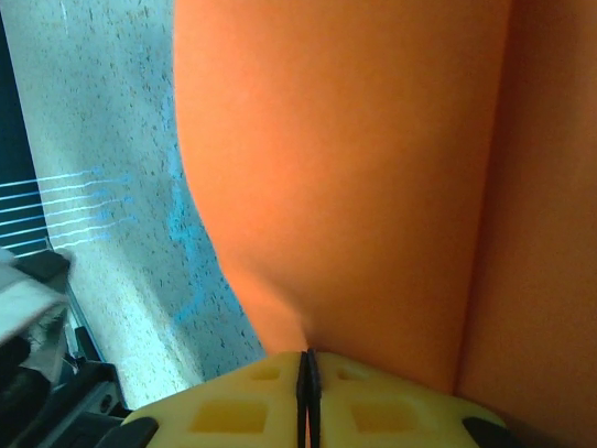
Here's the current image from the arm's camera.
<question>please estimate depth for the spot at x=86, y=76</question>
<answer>Approximately 22.4 centimeters.</answer>
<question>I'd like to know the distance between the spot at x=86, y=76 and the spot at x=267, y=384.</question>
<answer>21.2 centimeters or so.</answer>
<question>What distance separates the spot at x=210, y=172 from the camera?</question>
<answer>Estimated at 10.1 centimeters.</answer>
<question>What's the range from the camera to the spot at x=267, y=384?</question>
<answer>7.3 centimeters from the camera.</answer>
